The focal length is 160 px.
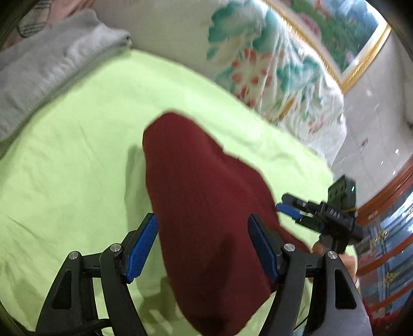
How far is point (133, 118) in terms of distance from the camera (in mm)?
259

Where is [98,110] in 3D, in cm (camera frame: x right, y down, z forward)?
(-18.7, -10.9, 22.3)

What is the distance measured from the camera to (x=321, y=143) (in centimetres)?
73.9

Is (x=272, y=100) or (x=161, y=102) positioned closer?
(x=161, y=102)

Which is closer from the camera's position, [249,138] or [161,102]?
[161,102]

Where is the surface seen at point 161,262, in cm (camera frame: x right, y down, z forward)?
(-5.0, 10.8, 16.2)

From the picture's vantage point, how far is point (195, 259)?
11.7cm

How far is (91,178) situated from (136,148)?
0.283 ft

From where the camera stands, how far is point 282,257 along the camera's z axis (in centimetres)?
6.4

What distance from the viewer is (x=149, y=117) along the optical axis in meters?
0.281

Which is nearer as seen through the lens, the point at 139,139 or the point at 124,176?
the point at 124,176

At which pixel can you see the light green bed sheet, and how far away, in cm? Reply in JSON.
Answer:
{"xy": [77, 155], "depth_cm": 16.9}

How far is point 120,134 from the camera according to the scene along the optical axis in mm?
227

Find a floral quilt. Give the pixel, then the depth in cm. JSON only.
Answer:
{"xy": [258, 64], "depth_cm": 42.3}

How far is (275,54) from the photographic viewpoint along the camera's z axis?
1.292 ft

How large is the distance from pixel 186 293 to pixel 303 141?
86.1 centimetres

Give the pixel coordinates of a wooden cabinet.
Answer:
[387,232]

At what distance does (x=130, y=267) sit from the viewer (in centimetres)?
5.9

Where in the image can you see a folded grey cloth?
[38, 72]

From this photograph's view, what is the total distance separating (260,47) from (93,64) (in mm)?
482

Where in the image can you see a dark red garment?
(206, 206)

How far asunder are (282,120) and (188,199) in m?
0.649
